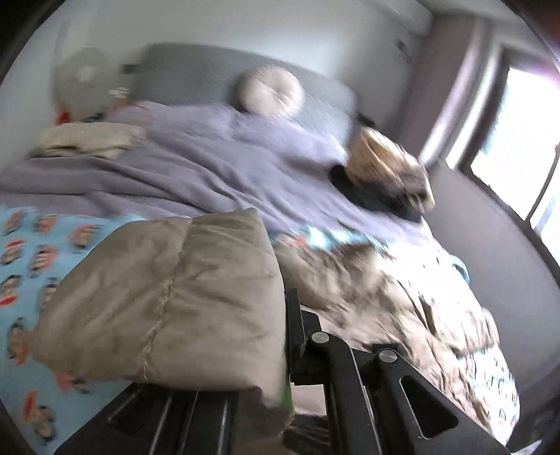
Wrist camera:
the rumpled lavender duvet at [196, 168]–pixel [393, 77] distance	172.9 centimetres
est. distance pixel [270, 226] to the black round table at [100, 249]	not in the image
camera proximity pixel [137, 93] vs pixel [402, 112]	pixel [137, 93]
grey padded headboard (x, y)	[196, 77]
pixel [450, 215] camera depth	104.1 centimetres
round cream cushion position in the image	[270, 91]
